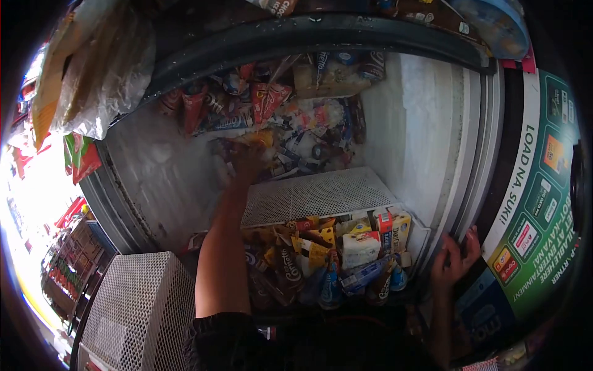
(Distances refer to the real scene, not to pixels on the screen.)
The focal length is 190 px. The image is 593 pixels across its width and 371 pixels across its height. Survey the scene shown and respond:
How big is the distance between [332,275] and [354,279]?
4.7 centimetres

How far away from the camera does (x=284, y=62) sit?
0.29 m

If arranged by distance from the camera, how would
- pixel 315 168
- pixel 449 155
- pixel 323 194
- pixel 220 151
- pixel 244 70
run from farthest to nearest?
pixel 315 168 → pixel 220 151 → pixel 323 194 → pixel 244 70 → pixel 449 155

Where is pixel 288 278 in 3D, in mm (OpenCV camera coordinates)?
(-15, 180, 352)

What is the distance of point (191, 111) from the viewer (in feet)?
1.15

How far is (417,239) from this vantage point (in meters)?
0.34

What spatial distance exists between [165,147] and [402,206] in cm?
54.9

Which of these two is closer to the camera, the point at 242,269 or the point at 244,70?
the point at 242,269

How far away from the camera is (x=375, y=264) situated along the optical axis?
34.0 centimetres

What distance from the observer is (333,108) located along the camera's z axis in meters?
0.60

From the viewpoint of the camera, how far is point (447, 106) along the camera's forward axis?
0.629 feet

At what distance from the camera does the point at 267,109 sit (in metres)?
0.45

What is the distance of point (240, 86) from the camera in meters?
0.35

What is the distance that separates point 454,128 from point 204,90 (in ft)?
1.47

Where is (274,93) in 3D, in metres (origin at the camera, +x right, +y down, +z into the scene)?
(-0.052, -0.225, 0.411)

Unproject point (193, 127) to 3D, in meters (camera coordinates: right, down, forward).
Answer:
(-0.257, -0.151, 0.408)

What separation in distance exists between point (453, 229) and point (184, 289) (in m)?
0.47

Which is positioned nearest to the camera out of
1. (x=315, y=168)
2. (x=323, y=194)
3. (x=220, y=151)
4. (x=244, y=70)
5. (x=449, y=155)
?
(x=449, y=155)

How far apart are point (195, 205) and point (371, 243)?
18.23 inches

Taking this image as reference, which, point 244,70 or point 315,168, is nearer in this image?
point 244,70

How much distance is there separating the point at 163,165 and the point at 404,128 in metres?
0.53

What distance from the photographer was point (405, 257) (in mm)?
361

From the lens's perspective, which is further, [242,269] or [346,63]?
[346,63]
